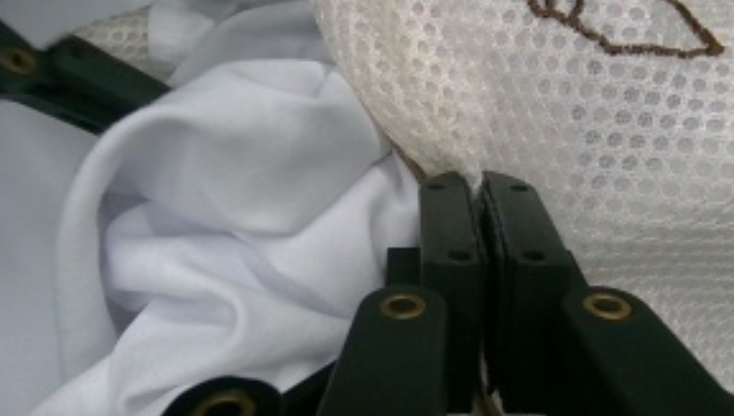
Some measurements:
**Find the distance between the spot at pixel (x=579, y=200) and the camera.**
approx. 10.3 cm

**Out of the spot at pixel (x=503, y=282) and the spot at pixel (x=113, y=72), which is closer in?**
the spot at pixel (x=503, y=282)

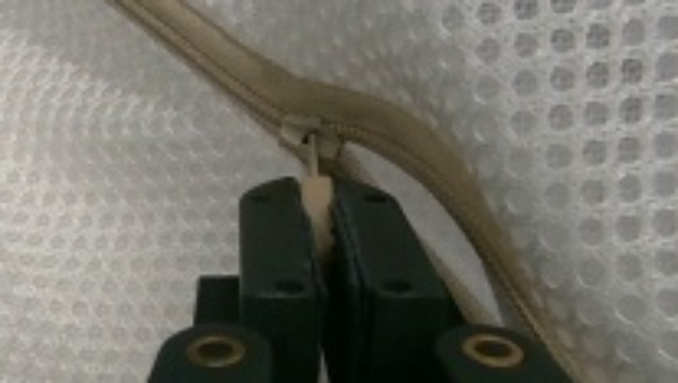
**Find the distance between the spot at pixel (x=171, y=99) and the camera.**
approx. 12.2 cm

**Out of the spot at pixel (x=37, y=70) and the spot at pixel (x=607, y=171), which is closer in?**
the spot at pixel (x=607, y=171)

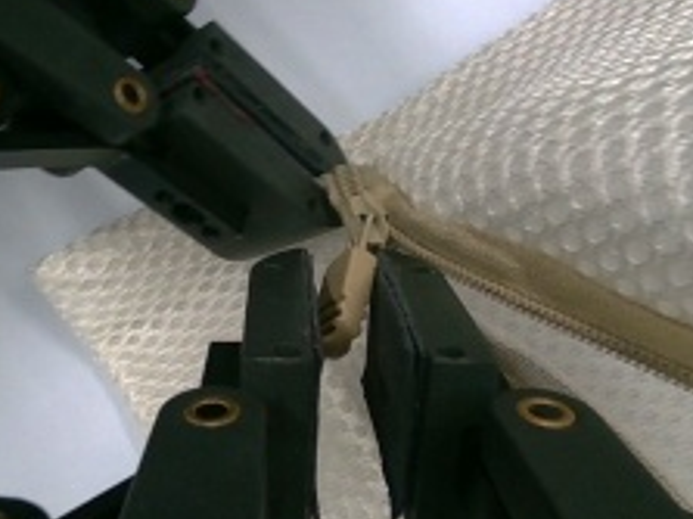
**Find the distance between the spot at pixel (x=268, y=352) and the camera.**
approx. 7.3 cm

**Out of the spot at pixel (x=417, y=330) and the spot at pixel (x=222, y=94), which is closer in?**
the spot at pixel (x=417, y=330)

